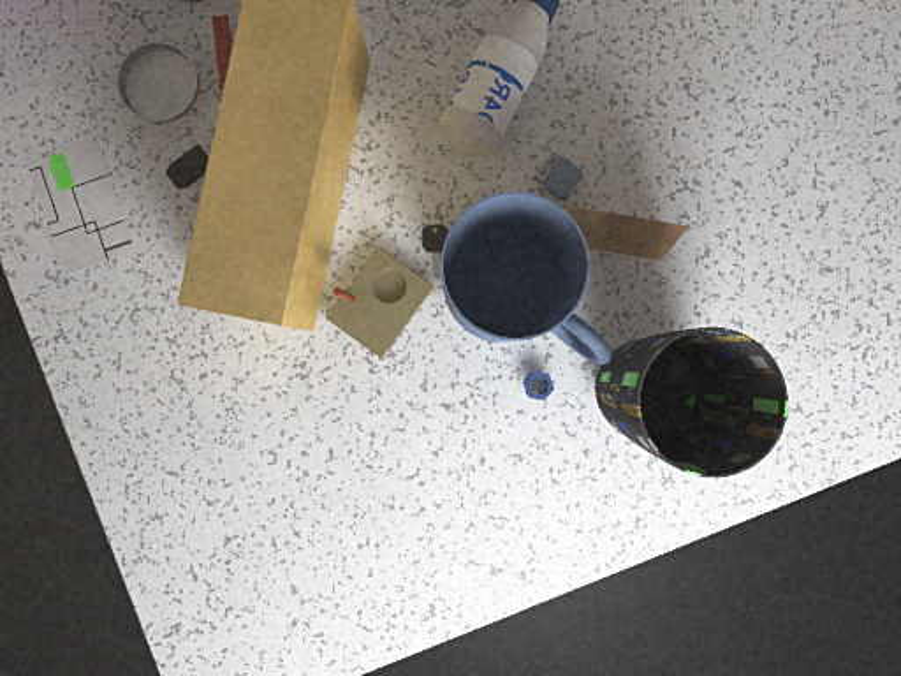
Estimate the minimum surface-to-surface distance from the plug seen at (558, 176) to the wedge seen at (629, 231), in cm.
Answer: 1.4
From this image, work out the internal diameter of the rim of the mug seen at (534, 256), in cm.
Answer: 8.2
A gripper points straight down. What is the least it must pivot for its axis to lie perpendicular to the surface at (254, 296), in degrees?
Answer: 0
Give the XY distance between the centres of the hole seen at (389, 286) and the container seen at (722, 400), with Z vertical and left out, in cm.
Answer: 19.8
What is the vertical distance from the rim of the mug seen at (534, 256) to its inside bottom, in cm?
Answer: 10.3
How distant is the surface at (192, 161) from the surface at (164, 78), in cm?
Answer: 6.6
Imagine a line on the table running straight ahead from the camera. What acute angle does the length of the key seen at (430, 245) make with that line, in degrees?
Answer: 2
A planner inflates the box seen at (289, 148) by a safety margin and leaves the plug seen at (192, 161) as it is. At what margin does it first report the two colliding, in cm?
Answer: 2.6
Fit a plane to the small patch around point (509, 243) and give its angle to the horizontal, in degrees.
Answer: 0
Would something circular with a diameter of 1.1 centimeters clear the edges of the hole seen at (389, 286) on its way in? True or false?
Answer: true
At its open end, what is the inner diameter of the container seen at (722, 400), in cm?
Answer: 7.8
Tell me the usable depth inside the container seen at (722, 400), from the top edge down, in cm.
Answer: 12.1
